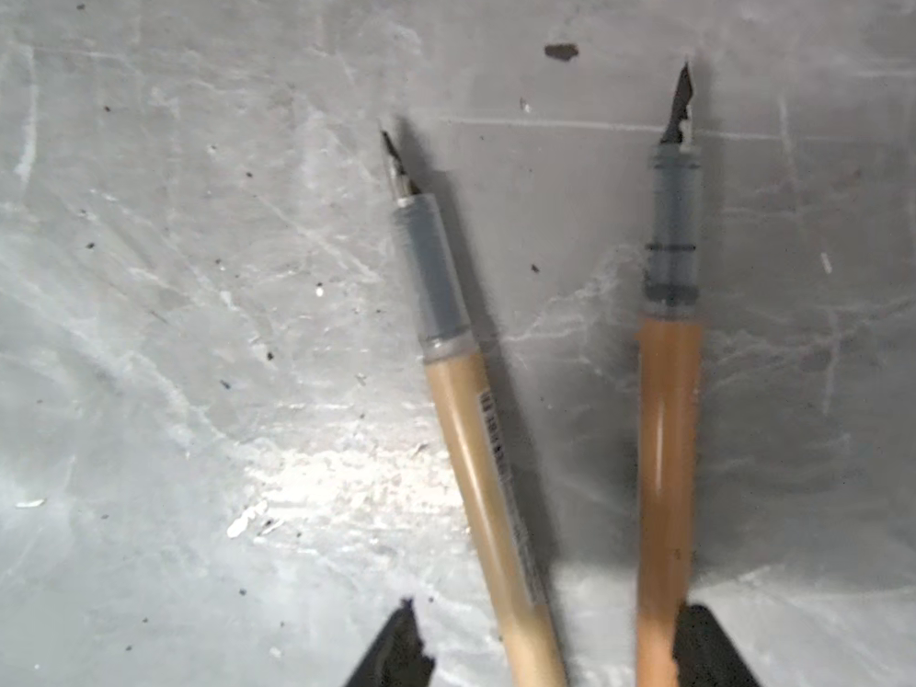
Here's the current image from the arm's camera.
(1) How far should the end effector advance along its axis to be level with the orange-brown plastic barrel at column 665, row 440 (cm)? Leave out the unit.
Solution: 3.1
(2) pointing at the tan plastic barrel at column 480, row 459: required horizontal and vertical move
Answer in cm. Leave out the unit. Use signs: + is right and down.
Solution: -1.2, -0.2
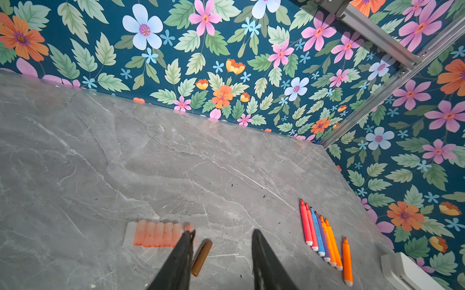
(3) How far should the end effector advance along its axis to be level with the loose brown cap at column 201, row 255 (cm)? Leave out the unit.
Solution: 12.1
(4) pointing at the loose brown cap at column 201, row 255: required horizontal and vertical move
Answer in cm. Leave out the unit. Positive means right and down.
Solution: -3.6, +21.0
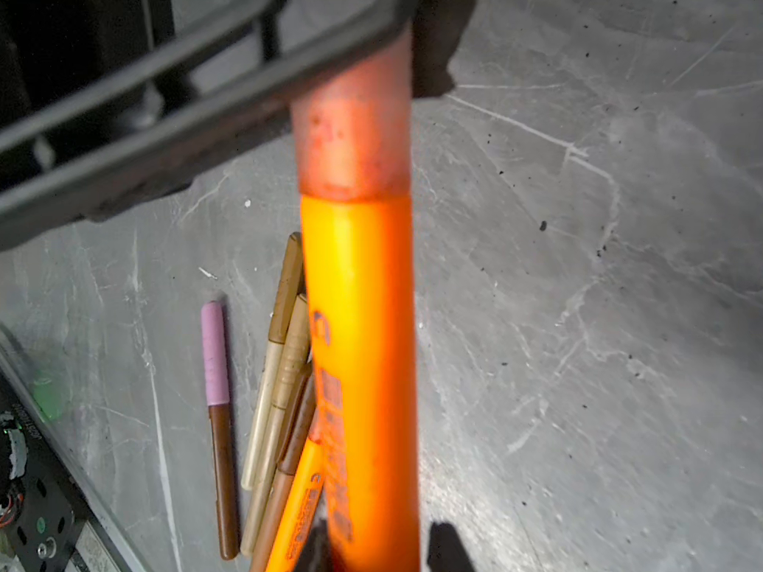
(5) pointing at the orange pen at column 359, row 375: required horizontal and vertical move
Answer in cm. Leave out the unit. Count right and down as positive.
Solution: -0.2, -4.3
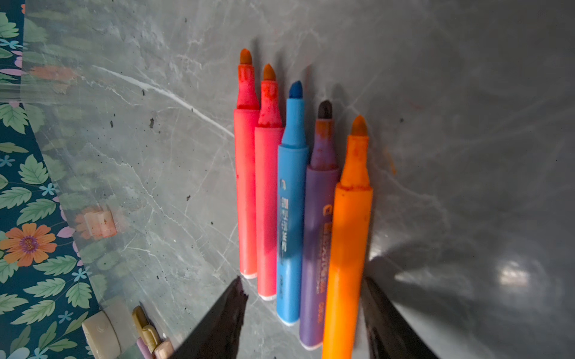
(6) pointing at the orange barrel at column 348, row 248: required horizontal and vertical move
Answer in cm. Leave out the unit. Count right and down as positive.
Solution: +2.1, -2.3
